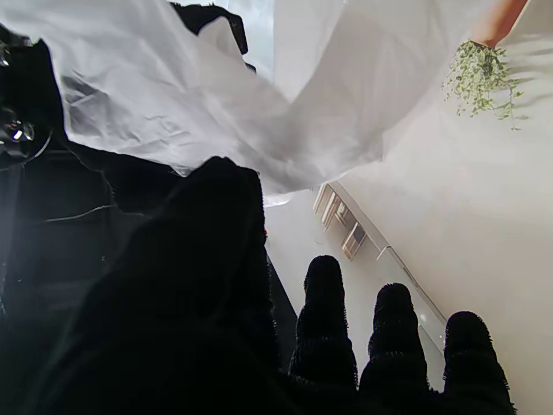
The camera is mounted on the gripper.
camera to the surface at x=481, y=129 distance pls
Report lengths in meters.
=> Its depth is about 0.569 m.
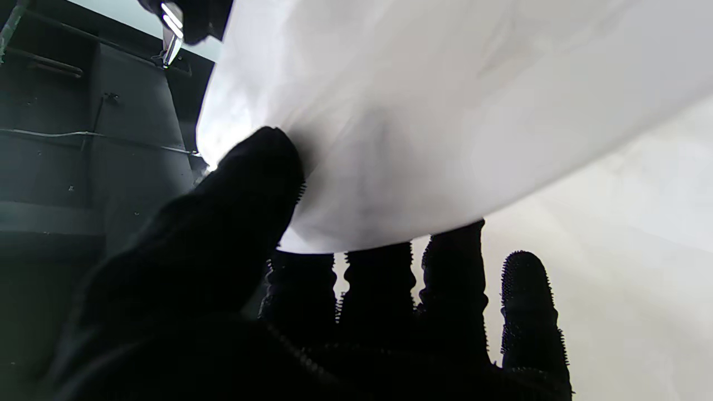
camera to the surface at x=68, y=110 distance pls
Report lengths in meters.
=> Its depth is about 2.928 m.
